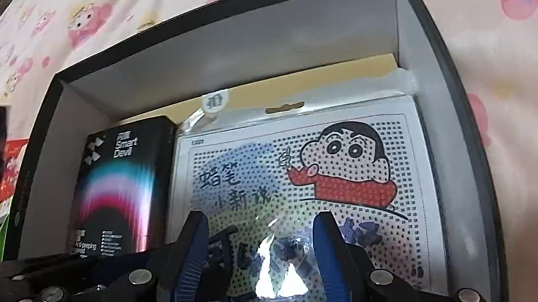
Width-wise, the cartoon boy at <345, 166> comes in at 54 mm.
